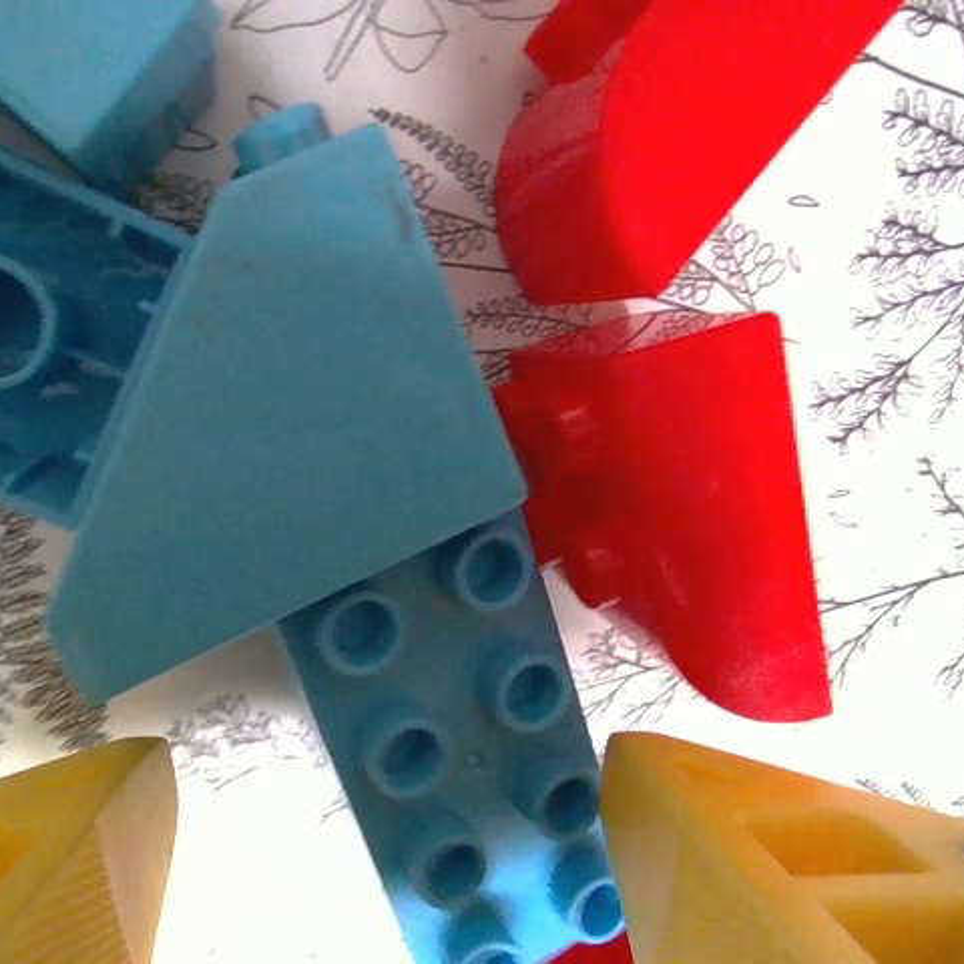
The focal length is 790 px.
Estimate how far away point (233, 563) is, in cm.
7.4
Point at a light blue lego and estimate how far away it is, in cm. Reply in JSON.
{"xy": [111, 79], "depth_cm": 6.5}
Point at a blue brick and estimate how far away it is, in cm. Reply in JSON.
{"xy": [432, 671], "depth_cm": 8.7}
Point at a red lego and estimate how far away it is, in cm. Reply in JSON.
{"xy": [651, 131], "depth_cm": 7.3}
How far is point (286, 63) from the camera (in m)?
0.096
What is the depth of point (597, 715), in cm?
12.1
